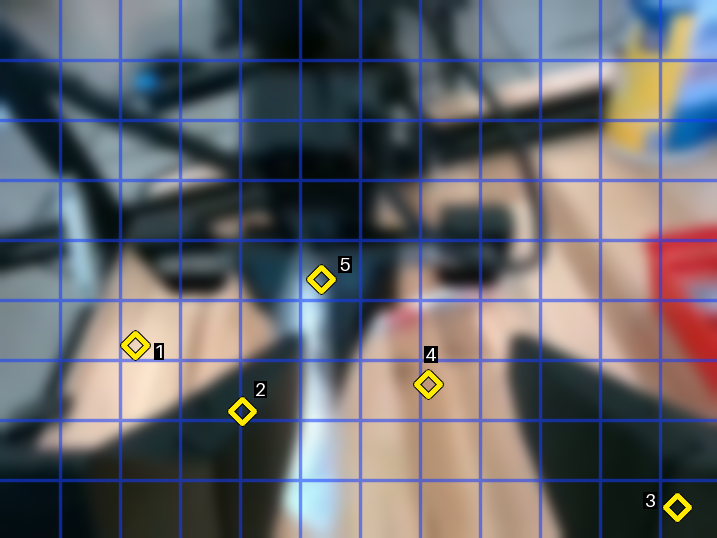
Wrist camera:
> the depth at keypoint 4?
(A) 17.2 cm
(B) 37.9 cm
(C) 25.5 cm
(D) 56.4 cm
B
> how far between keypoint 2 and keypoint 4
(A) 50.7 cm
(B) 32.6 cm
B
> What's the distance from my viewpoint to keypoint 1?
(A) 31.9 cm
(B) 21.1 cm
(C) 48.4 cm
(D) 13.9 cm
C
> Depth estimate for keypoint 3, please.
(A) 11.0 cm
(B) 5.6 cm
B
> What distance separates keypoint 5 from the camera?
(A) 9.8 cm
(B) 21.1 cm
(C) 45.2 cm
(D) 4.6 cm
B
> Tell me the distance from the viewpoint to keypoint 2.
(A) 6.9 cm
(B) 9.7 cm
A
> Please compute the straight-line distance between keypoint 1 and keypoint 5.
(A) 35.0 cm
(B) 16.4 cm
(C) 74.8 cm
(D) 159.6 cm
A
